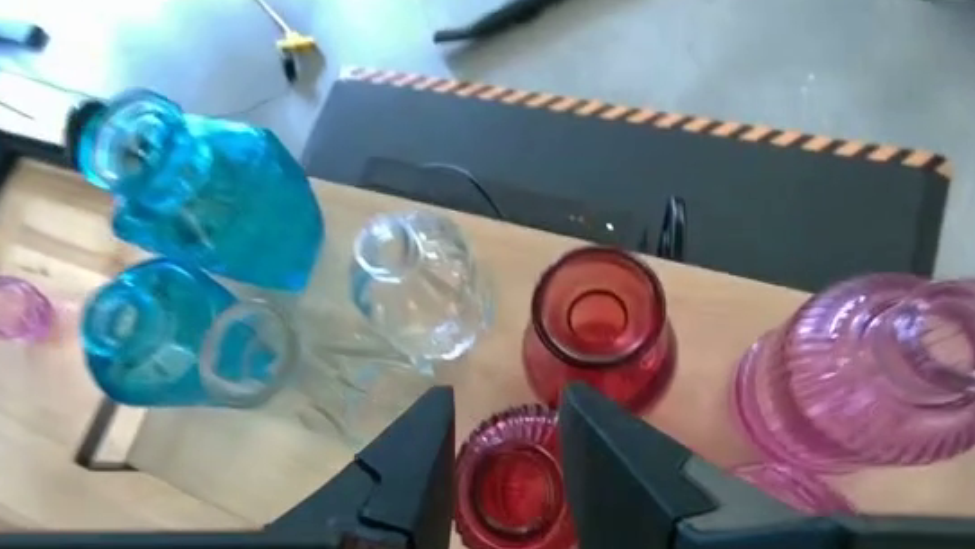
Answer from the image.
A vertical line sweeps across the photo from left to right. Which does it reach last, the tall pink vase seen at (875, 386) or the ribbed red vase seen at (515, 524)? the tall pink vase
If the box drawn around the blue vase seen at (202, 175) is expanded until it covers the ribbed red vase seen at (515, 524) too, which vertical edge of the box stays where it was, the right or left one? left
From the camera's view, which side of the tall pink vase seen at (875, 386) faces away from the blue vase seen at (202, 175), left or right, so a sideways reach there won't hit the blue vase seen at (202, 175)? right
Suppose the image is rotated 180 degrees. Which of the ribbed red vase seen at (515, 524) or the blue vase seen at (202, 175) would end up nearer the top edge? the ribbed red vase
